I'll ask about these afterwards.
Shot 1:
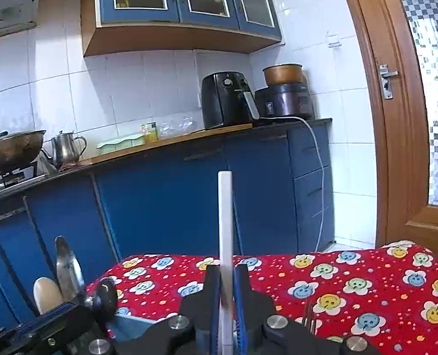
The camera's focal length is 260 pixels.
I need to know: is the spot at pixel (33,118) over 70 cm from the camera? yes
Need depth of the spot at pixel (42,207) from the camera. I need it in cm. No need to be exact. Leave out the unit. 57
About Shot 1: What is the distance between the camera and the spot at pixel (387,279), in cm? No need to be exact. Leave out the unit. 27
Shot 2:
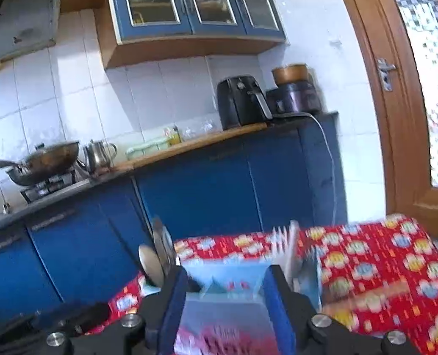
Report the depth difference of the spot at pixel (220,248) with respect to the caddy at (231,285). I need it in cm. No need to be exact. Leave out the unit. 26
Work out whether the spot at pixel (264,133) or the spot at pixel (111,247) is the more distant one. spot at pixel (264,133)
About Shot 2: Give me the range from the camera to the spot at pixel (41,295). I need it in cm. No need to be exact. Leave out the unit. 61
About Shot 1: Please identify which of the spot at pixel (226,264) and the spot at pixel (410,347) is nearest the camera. spot at pixel (226,264)
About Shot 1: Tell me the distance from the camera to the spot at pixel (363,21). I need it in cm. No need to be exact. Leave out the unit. 102
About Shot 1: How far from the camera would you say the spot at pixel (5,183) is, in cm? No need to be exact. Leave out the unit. 65
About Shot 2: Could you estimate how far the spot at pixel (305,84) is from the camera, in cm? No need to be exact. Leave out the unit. 139
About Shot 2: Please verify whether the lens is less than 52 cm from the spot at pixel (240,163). no
